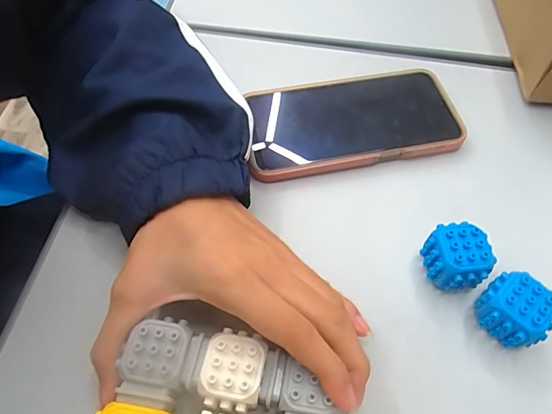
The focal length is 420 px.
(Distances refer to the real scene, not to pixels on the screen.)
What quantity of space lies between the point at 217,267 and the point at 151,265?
0.142 feet

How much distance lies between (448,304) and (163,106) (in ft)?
0.72

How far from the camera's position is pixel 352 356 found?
0.20 metres

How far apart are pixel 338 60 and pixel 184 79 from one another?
169 mm

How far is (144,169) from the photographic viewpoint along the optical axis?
24.5 centimetres

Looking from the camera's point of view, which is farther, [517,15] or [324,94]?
[517,15]

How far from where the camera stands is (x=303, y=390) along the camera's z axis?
20.0 centimetres

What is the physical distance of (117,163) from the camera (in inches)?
9.84

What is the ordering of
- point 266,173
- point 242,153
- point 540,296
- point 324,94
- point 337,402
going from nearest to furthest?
point 337,402, point 540,296, point 242,153, point 266,173, point 324,94

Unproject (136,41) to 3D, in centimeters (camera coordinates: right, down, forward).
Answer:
(-9.4, -11.2, 28.7)

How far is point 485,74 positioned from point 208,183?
281 millimetres

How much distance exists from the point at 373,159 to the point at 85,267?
0.688ft

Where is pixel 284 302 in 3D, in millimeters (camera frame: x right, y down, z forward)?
(4, 46, 201)

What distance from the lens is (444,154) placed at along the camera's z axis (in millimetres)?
312

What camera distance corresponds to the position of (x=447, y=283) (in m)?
0.25

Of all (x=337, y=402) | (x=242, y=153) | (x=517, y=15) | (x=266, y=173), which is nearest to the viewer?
(x=337, y=402)

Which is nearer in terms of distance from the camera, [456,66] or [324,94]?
[324,94]

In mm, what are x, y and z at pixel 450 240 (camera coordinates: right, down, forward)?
(104, 20, 241)

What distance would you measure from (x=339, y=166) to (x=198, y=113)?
0.10 m

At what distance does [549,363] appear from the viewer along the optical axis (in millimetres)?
238

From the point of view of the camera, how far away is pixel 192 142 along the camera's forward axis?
0.849 feet

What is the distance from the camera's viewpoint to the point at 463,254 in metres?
0.24

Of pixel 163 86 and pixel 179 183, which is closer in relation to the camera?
pixel 179 183
